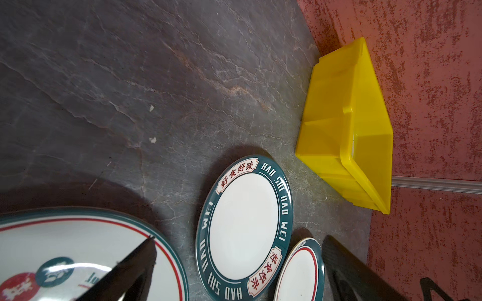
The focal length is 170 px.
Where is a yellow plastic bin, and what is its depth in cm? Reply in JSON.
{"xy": [345, 138], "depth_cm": 26.0}
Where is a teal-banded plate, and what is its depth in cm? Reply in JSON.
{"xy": [245, 226], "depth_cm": 23.7}
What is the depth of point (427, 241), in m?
0.628
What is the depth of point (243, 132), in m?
0.246
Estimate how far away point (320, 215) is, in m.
0.403
